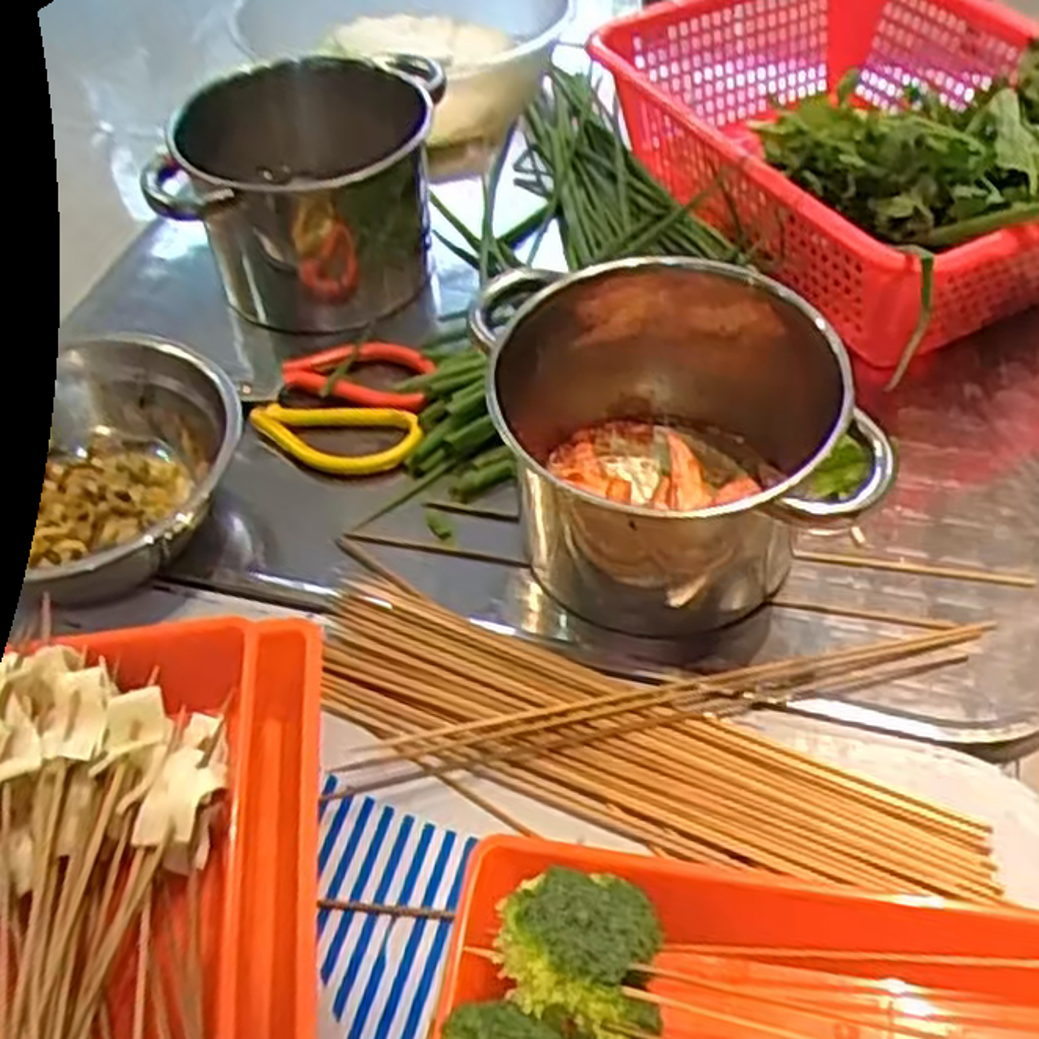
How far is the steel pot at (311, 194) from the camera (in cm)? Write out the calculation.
Opposite edges: (142, 194), (428, 196)
Actual span ≈ 20.7 cm
Span in the image = √((428 − 142)² + (196 − 194)²) = 286 px
Focal length ≈ 1090 px
Depth = focal length × actual span / span in the image = 1090 × 20.7 / 286 = 78.9 cm
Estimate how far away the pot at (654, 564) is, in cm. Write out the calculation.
Opposite edges: (502, 443), (891, 445)
Actual span ≈ 21.7 cm
Span in the image = √((891 − 502)² + (445 − 443)²) = 389 px
Depth = focal length × actual span / span in the image = 1090 × 21.7 / 389 = 60.8 cm
